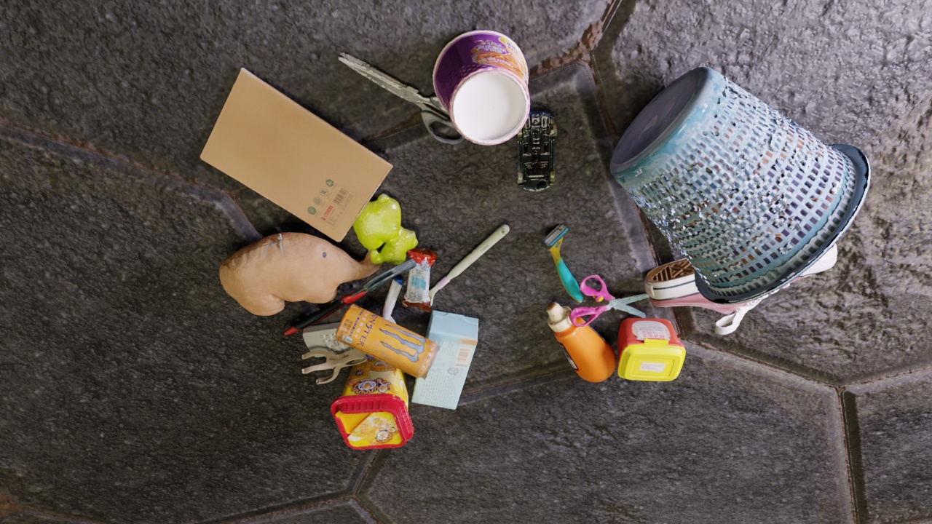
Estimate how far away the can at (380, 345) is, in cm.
97.0
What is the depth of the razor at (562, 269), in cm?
93.7
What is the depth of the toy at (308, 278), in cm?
92.8
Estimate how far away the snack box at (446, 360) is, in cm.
105.4
